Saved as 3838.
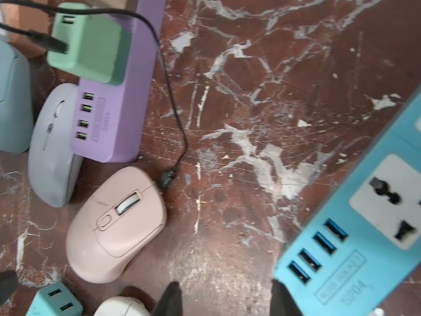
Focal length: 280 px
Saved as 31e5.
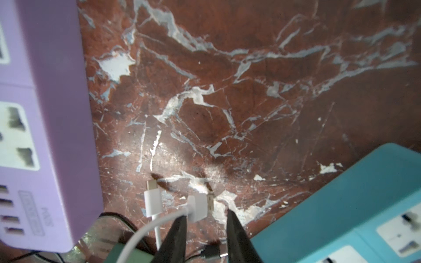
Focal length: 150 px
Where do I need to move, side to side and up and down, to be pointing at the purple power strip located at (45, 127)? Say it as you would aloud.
Eight centimetres to the left, then six centimetres up.

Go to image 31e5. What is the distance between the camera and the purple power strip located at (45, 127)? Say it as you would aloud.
Seven centimetres.

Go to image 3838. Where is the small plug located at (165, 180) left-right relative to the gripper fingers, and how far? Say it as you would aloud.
Five centimetres to the left.

